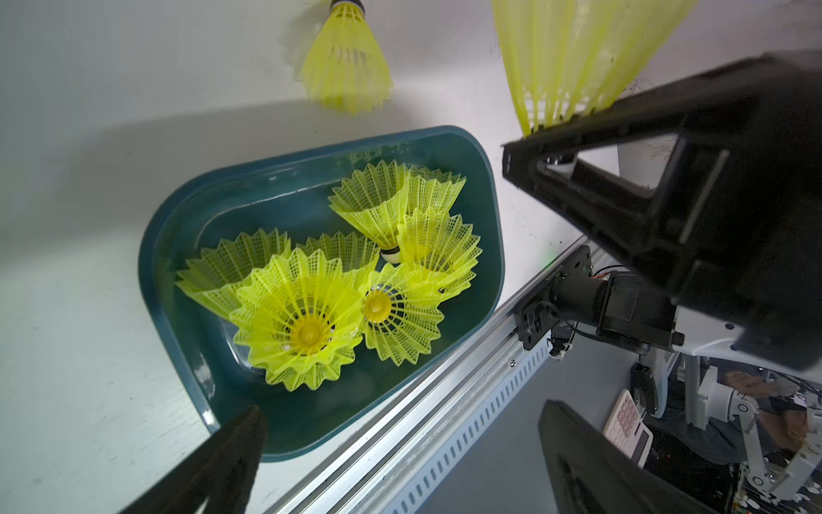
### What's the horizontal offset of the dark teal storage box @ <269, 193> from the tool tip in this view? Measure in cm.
Around 10 cm to the left.

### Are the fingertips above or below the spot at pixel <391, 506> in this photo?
The fingertips appear above the spot at pixel <391, 506> in the photo.

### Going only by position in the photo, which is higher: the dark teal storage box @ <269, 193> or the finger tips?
In the photo, the dark teal storage box @ <269, 193> appears higher than the finger tips.

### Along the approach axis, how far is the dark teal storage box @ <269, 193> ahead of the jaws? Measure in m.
That'd be 0.14 m.

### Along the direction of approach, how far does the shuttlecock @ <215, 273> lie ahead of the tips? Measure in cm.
The shuttlecock @ <215, 273>: 10 cm.

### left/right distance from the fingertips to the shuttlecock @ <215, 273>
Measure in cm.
For the shuttlecock @ <215, 273>: 13 cm to the left.

